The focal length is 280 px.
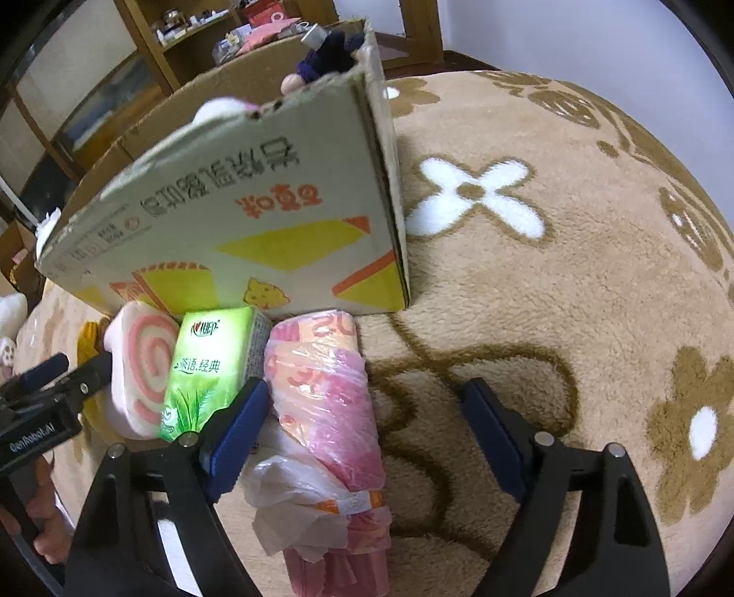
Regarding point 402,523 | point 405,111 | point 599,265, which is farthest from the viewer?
point 405,111

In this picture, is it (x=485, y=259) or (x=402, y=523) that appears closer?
(x=402, y=523)

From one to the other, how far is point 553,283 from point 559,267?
1.1cm

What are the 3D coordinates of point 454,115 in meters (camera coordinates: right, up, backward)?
(0.078, 0.165, -0.199)

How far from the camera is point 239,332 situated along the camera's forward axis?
121mm

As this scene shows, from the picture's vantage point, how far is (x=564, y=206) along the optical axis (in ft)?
0.434

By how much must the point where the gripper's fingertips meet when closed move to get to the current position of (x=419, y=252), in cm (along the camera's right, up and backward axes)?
(2.7, 6.4, -1.5)

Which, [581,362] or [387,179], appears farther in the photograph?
[581,362]

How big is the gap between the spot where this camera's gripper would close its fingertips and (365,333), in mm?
23

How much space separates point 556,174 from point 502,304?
0.111 m

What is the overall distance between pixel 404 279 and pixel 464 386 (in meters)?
0.051

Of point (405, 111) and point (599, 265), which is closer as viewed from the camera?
point (599, 265)

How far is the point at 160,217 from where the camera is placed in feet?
0.230

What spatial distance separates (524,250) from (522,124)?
14.4 cm

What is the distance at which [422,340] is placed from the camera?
0.124m

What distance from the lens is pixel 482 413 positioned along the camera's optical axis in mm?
87

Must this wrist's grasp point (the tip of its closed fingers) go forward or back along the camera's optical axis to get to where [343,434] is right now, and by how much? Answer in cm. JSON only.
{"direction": "back", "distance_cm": 3.3}

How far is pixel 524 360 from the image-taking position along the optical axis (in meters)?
0.109

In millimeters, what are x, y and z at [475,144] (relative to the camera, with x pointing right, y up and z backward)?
(82, 119, -175)

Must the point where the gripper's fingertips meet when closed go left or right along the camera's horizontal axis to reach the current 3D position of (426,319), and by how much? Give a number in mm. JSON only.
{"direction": "right", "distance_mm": 27}

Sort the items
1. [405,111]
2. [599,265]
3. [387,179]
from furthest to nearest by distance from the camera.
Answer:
[405,111] → [599,265] → [387,179]

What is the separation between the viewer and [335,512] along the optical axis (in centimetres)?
8.3

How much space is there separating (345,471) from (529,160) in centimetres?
21.2

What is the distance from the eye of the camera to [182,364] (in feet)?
0.387

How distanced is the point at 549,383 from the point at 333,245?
0.107m

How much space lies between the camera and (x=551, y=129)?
0.555 ft

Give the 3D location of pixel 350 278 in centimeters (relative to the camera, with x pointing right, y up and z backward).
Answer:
(-0.6, 1.0, -10.8)
